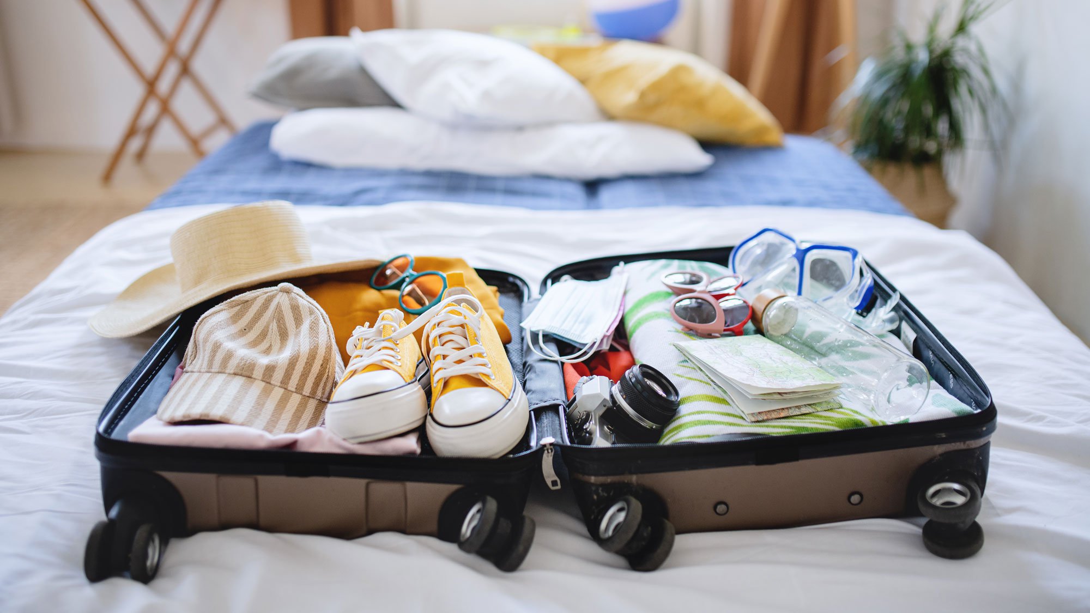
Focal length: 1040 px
Along whichever side is longest, how long is the open suitcase at 503,483? Round it. Answer in a sentence.
Answer: From one end to the other, the open suitcase at 503,483 is roughly 73cm.
Depth to the pink folded clothing at 268,439, please. Round it. Answer in a sentence.
Answer: Relative to the camera, the pink folded clothing at 268,439 sits at a depth of 85cm.
Who's closer to the camera, the open suitcase at 503,483 or the white pillow at 482,146? Answer in a sentence.
Answer: The nearer to the camera, of the open suitcase at 503,483 and the white pillow at 482,146, is the open suitcase.
